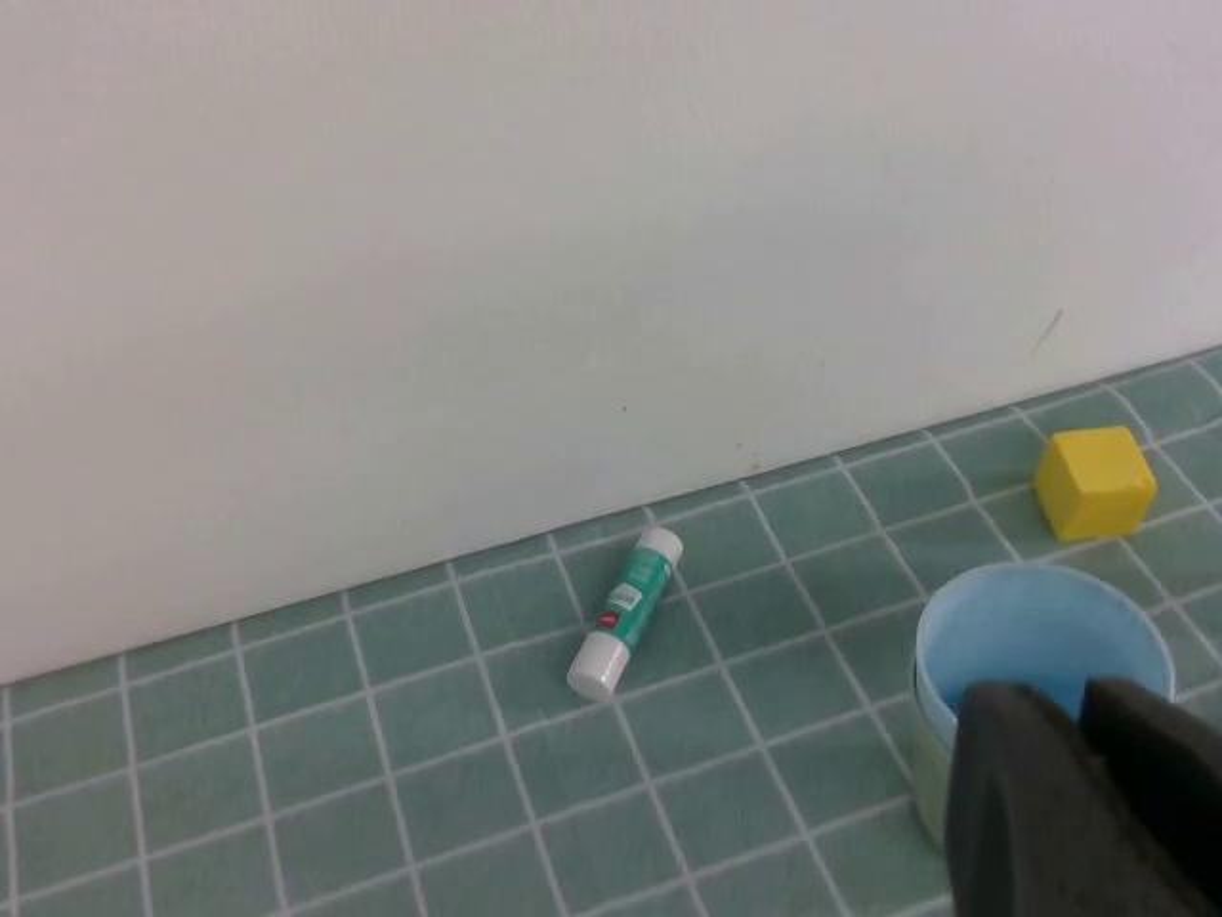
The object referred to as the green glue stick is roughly 8.5 centimetres long.
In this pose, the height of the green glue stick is 2.0 centimetres.
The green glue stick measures 1.9 centimetres across.
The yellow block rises 3.9 centimetres from the countertop.
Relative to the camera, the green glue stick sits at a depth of 48.0 centimetres.
